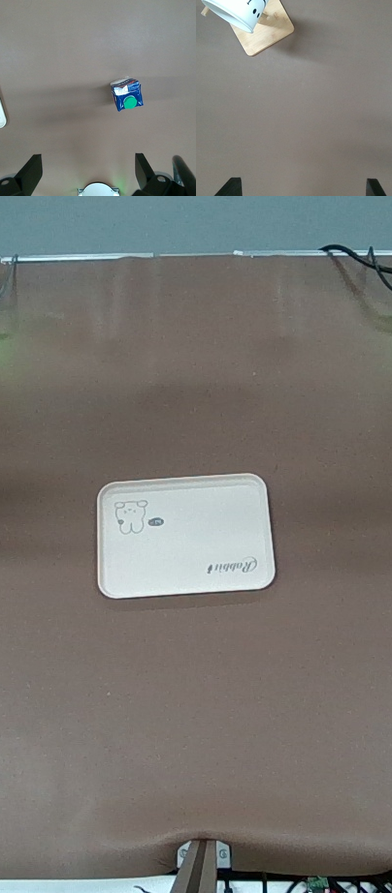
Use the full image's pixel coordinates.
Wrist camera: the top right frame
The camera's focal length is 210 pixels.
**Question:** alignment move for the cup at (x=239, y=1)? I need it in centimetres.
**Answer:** 11.4 left, 22.0 up

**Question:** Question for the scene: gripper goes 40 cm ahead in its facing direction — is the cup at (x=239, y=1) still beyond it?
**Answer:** nope

